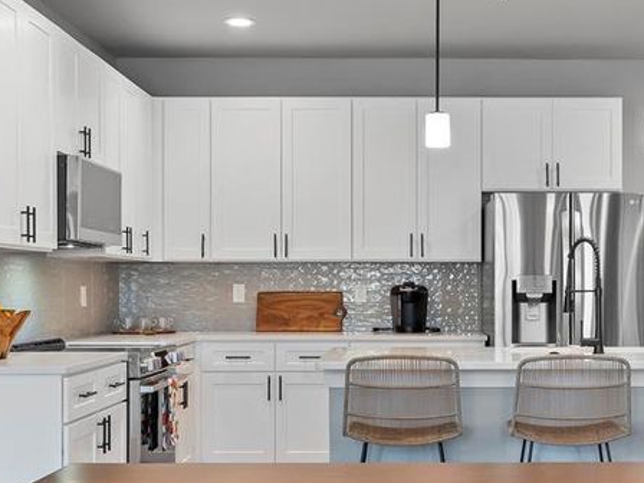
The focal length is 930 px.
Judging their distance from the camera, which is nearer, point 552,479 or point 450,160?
point 552,479

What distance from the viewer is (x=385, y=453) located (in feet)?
11.8

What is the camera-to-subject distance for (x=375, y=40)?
5920 mm

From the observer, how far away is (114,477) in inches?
83.4

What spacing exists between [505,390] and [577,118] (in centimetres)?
280

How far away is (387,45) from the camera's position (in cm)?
602

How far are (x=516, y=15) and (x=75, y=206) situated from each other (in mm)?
2621

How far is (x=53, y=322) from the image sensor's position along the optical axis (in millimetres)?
5257

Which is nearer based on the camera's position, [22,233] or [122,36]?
[22,233]

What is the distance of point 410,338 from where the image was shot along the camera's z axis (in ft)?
18.7

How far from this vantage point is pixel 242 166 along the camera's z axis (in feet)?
19.9

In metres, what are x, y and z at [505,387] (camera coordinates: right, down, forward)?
(0.72, 0.57, 3.59)

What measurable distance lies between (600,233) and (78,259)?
3.12 m

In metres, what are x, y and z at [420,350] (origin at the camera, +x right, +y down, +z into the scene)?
(0.44, 0.48, 4.11)

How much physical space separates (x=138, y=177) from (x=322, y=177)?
112cm

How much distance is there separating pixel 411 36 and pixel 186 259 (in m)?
1.99

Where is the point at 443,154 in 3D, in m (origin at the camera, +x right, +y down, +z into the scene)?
(0.77, -0.55, 5.92)

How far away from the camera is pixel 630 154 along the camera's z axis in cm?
619

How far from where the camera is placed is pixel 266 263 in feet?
20.8

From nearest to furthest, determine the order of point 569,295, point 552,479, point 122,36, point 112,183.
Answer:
point 552,479 → point 569,295 → point 112,183 → point 122,36

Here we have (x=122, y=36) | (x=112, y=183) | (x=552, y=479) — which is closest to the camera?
(x=552, y=479)

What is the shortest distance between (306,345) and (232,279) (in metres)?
0.98

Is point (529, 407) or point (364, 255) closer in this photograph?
point (529, 407)
